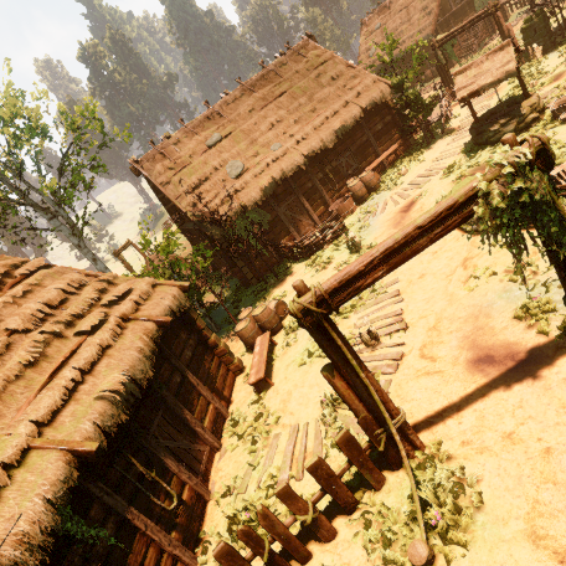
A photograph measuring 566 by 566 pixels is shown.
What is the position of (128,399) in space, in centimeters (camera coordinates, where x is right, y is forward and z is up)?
(-315, 816, -238)

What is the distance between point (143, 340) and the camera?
31.2 ft

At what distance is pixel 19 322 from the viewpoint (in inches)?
359

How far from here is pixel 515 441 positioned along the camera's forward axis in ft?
19.4

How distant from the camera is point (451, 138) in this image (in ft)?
63.5

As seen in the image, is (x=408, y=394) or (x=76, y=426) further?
(x=408, y=394)

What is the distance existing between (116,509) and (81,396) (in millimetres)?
2155

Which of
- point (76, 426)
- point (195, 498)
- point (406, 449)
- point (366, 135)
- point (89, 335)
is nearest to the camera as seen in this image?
point (406, 449)

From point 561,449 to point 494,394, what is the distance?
1.40 m

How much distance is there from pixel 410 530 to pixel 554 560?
5.91 feet

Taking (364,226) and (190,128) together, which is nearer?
(364,226)

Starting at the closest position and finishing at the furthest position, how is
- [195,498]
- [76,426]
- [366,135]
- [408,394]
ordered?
[76,426], [408,394], [195,498], [366,135]

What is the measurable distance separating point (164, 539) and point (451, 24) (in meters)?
41.8

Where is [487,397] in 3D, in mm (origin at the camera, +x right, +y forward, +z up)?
(3581, 6795, -2013)

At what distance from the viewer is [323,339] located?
18.7 feet

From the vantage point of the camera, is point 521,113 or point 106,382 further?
point 521,113

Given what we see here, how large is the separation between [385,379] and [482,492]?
332 centimetres

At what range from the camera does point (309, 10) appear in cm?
7627

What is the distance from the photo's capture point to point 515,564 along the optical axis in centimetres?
470

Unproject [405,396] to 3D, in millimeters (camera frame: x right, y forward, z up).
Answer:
(2476, 7883, -2297)

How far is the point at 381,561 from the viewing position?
18.4ft

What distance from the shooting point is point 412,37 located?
36168 millimetres

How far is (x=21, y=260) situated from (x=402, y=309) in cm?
1088
